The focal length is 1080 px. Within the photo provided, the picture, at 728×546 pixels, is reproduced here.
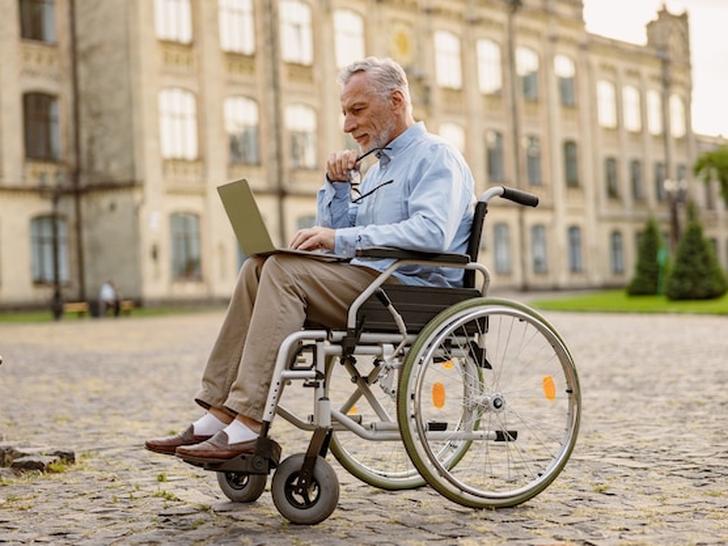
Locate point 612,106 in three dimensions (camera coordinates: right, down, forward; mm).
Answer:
(11044, -7401, 48112)

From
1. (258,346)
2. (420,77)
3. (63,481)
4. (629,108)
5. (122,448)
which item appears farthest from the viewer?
(629,108)

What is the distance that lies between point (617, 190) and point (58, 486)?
4540cm

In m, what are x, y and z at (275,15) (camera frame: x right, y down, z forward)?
(-2.84, -8.28, 34.72)

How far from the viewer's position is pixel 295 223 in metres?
34.8

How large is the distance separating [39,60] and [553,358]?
2978 cm

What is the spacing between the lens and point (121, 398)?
28.7 feet

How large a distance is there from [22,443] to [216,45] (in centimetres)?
2883

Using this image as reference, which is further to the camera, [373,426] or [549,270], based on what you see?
[549,270]

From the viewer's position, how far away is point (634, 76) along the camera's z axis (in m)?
49.4

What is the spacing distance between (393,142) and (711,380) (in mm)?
5539

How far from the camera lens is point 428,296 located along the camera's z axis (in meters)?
4.01

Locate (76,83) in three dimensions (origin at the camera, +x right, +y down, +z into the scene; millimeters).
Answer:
(-8581, -5668, 32292)

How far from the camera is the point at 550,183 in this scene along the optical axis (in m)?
44.6

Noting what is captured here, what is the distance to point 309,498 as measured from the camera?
380 centimetres

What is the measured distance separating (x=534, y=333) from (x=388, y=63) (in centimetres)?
120

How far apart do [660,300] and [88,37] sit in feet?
59.8

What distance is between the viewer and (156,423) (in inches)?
276

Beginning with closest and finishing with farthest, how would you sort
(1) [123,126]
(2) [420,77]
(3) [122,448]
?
(3) [122,448] → (1) [123,126] → (2) [420,77]

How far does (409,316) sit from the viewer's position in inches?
156

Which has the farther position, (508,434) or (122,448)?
(122,448)

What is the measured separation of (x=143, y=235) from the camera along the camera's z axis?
31070 millimetres
